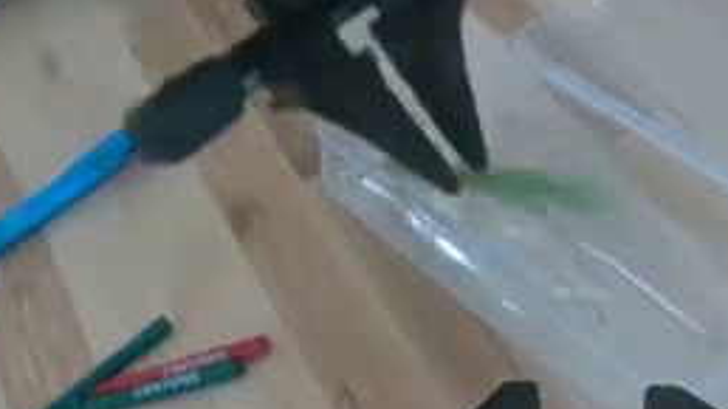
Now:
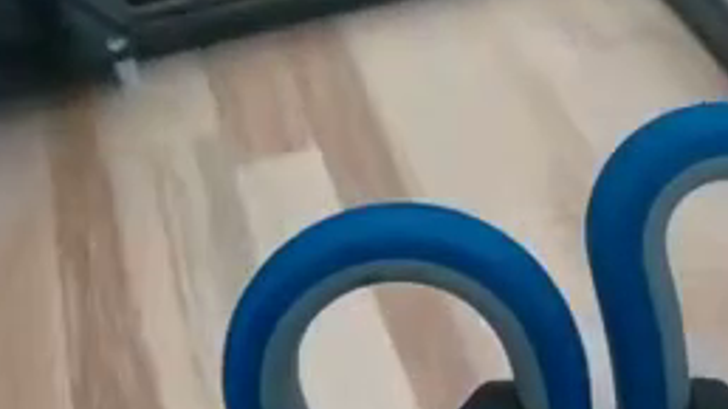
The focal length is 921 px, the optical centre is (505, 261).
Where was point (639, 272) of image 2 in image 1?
moved
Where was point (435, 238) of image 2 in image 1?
moved
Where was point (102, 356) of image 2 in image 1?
hidden
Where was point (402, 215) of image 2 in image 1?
moved
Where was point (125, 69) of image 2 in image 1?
out of view
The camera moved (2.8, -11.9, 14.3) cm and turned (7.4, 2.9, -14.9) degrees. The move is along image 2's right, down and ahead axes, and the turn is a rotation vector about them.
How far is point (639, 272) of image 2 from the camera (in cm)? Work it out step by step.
In image 1: it moved, so can't triangulate
Estimated depth ~ 9.8 cm
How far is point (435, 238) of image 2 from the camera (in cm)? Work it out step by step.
In image 1: it moved, so can't triangulate
Estimated depth ~ 9.5 cm
